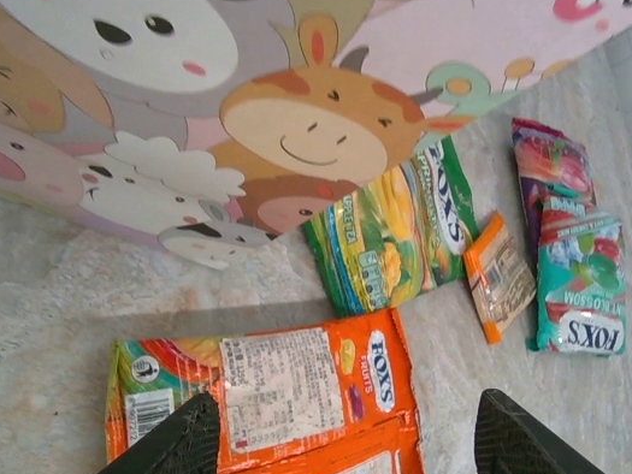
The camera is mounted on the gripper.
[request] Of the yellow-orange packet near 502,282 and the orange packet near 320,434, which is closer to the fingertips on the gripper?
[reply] the orange packet
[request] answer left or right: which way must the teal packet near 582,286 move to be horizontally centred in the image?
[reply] left
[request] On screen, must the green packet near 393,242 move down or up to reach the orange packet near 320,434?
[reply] down
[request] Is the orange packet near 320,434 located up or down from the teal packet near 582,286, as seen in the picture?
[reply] down
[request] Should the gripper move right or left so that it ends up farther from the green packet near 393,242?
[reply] left
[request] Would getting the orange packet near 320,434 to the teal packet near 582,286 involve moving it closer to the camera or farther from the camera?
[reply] farther
